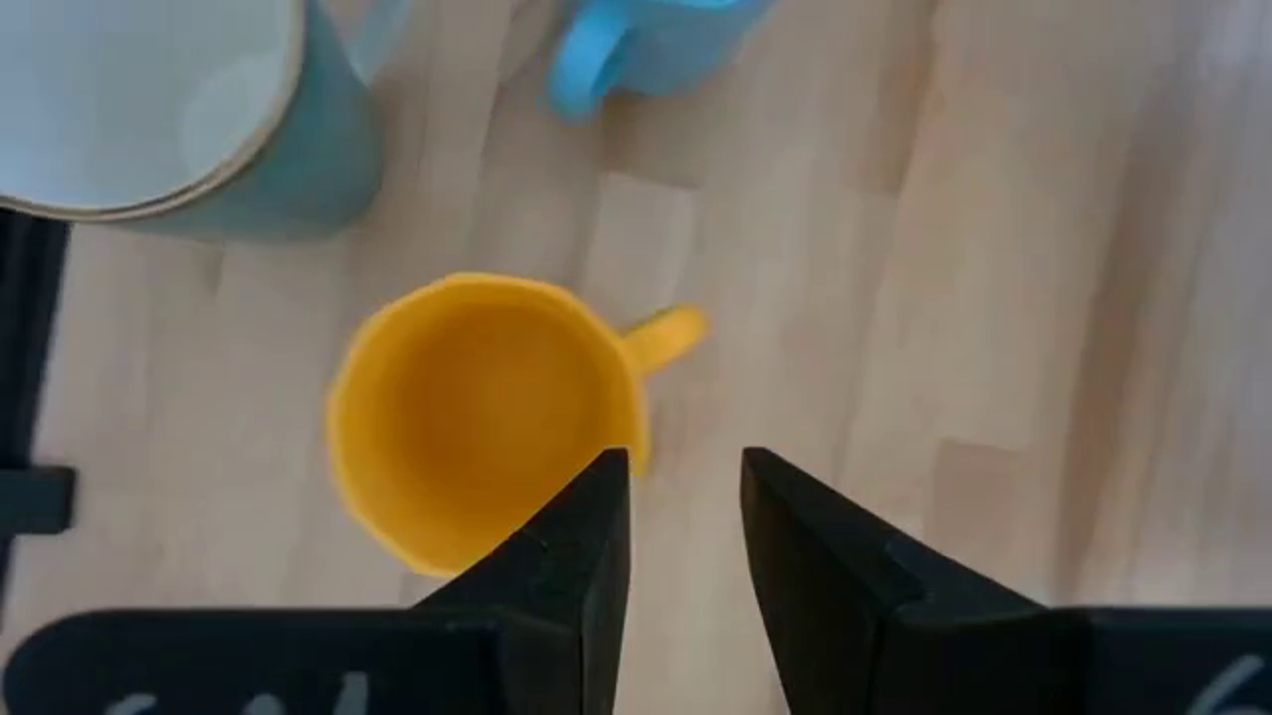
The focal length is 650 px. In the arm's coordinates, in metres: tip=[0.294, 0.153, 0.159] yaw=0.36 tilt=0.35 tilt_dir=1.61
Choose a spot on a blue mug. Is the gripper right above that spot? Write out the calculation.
Blue mug: pixel (646, 50)
Where the gripper would land: (636, 417)
Gap right in the image ~ 0.006 m
Gap up in the image ~ 0.122 m
Image right, in the arm's axes = (cos(yaw), sin(yaw)) = (cos(0.36), sin(0.36)) = (0.936, 0.352)
Image up, in the arm's axes = (-sin(yaw), cos(yaw)) = (-0.352, 0.936)
Move = gap right * image right + gap up * image up = 0.006 * (0.936, 0.352) + 0.122 * (-0.352, 0.936) = (-0.037, 0.116) m
New position = tip + move = (0.294, 0.153) + (-0.037, 0.116) = (0.257, 0.269) m
Distance to move = sqrt((-0.037)**2 + 0.116**2) = 0.122 m
Lined up (within 0.02 m)? 0.122 >= 0.02, so no
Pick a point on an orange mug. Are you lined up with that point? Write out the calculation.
Orange mug: pixel (479, 426)
Where the gripper would land: (636, 417)
Gap right in the image ~ -0.055 m
Gap up in the image ~ -0.013 m
Image right, in the arm's axes = (cos(yaw), sin(yaw)) = (cos(0.36), sin(0.36)) = (0.936, 0.352)
Image up, in the arm's axes = (-sin(yaw), cos(yaw)) = (-0.352, 0.936)
Move = gap right * image right + gap up * image up = -0.055 * (0.936, 0.352) + (-0.013) * (-0.352, 0.936) = (-0.047, -0.032) m
New position = tip + move = (0.294, 0.153) + (-0.047, -0.032) = (0.247, 0.121) m
Distance to move = sqrt((-0.047)**2 + (-0.032)**2) = 0.057 m
Lined up (within 0.02 m)? 0.057 >= 0.02, so no
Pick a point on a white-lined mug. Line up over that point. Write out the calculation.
White-lined mug: pixel (181, 108)
Where the gripper would land: (636, 417)
Gap right in the image ~ -0.109 m
Gap up in the image ~ 0.075 m
Image right, in the arm's axes = (cos(yaw), sin(yaw)) = (cos(0.36), sin(0.36)) = (0.936, 0.352)
Image up, in the arm's axes = (-sin(yaw), cos(yaw)) = (-0.352, 0.936)
Move = gap right * image right + gap up * image up = -0.109 * (0.936, 0.352) + 0.075 * (-0.352, 0.936) = (-0.128, 0.032) m
New position = tip + move = (0.294, 0.153) + (-0.128, 0.032) = (0.166, 0.185) m
Distance to move = sqrt((-0.128)**2 + 0.032**2) = 0.132 m
Lined up before moving (within 0.02 m)? 0.132 >= 0.02, so no
